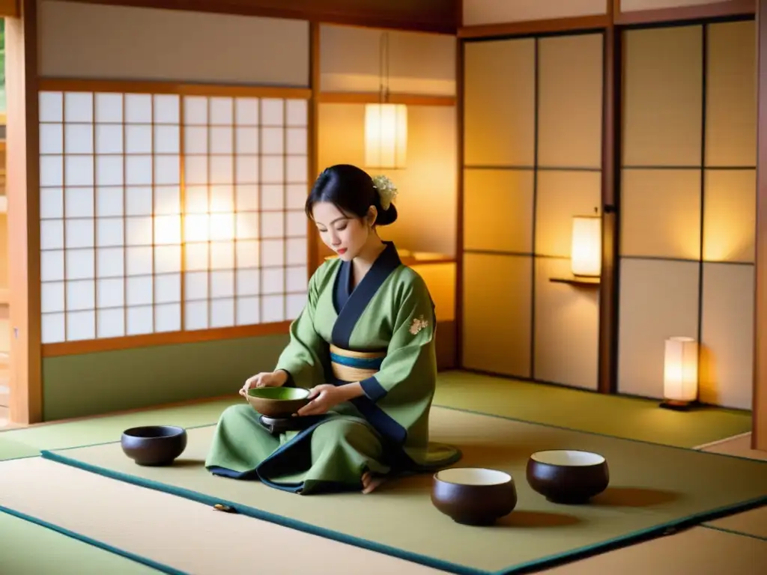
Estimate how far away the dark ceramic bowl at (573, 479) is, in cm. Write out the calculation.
Opposite edges: (525, 476), (609, 476)
Physical size: about 29.6 cm
Size in pixels = 609 - 525 = 84 px
Focal length: about 1300 px
Distance = focal length * physical size / size in pixels = 1300 * 29.6 / 84 = 458.1 cm
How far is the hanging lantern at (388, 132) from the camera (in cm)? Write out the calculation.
Opposite edges: (385, 103), (385, 169)
Physical size: about 38.5 cm
Size in pixels = 169 - 103 = 66 px
Distance = focal length * physical size / size in pixels = 1300 * 38.5 / 66 = 758.3 cm
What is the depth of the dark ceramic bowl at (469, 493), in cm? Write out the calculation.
Opposite edges: (431, 496), (517, 496)
Physical size: about 28.5 cm
Size in pixels = 517 - 431 = 86 px
Distance = focal length * physical size / size in pixels = 1300 * 28.5 / 86 = 430.8 cm
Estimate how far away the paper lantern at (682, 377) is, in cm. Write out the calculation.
Opposite edges: (682, 336), (679, 408)
Physical size: about 37.3 cm
Size in pixels = sqrt((682 - 679)^2 + (408 - 336)^2) = 72 px
Distance = focal length * physical size / size in pixels = 1300 * 37.3 / 72 = 673.5 cm
